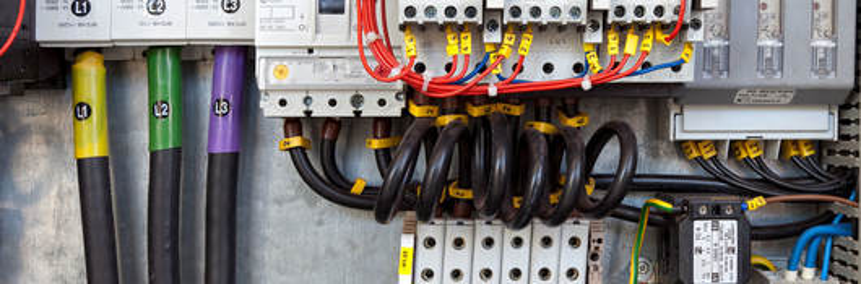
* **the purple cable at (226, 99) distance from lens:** 62 cm
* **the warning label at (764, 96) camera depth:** 61 cm
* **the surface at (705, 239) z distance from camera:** 59 cm
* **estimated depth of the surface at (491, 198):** 54 cm
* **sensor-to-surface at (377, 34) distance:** 55 cm
